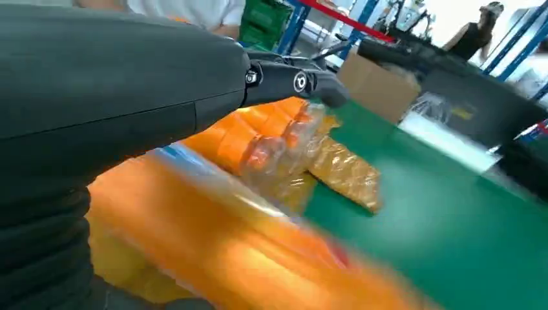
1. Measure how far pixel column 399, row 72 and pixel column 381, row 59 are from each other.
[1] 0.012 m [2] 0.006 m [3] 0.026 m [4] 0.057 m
[4] 0.057 m
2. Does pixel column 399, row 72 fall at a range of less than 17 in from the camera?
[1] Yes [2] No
[2] No
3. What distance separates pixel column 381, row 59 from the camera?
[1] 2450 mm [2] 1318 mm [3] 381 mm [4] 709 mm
[4] 709 mm
